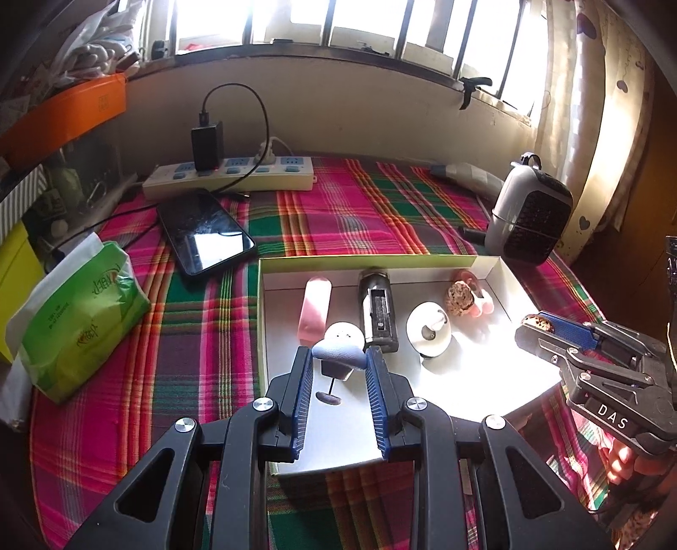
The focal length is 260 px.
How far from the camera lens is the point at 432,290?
0.777ft

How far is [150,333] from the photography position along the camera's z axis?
165mm

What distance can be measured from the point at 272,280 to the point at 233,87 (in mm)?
382

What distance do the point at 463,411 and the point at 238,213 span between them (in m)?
0.304

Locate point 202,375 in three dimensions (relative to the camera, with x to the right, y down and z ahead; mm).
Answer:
(-93, 61, 155)

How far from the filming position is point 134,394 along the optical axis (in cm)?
13.1

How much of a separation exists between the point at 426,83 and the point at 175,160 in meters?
0.506

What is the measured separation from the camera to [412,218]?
0.333 m

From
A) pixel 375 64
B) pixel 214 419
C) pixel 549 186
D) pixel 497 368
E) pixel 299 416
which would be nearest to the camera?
pixel 299 416

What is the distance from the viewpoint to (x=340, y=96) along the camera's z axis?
1.250 feet

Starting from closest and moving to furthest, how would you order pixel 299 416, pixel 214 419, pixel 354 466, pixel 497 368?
pixel 299 416, pixel 354 466, pixel 214 419, pixel 497 368

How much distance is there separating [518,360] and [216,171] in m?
0.423

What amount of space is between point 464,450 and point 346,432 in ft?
0.319

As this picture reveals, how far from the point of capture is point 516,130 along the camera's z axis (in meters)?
0.459

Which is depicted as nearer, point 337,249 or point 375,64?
point 337,249

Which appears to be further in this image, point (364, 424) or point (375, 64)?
point (375, 64)

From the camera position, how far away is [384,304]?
0.624 ft

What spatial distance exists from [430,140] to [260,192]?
388 millimetres

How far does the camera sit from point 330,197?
337mm

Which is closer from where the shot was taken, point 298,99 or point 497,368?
point 497,368

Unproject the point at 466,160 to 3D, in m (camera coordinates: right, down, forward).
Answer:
(0.309, -0.304, 0.516)

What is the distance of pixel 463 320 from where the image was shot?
8.63 inches

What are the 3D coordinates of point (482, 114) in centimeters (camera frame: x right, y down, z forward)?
(32.8, -39.5, 42.8)
